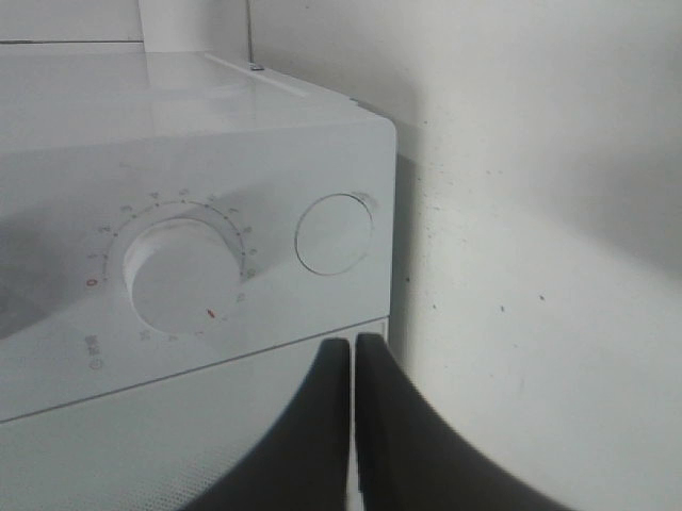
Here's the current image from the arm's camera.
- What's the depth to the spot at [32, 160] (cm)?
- 16.1 cm
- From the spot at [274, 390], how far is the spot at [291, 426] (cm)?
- 15.5 cm
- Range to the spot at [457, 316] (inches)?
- 8.9 in
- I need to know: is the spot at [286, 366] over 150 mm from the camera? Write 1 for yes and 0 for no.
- 1
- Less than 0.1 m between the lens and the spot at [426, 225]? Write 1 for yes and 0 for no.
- 0
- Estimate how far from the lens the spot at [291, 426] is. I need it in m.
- 0.082 m
